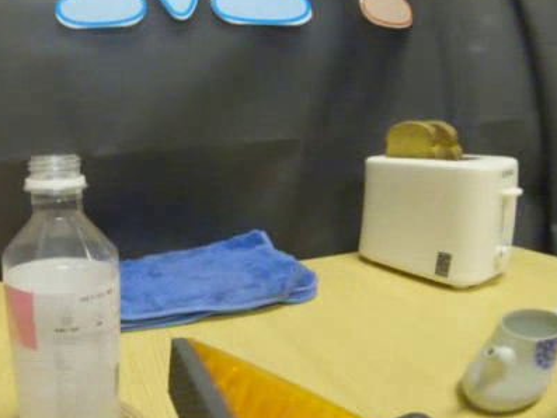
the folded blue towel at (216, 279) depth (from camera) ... 21 in.
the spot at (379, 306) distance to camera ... 21 in.
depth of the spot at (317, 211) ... 29 in.
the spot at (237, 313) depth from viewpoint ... 20 in.
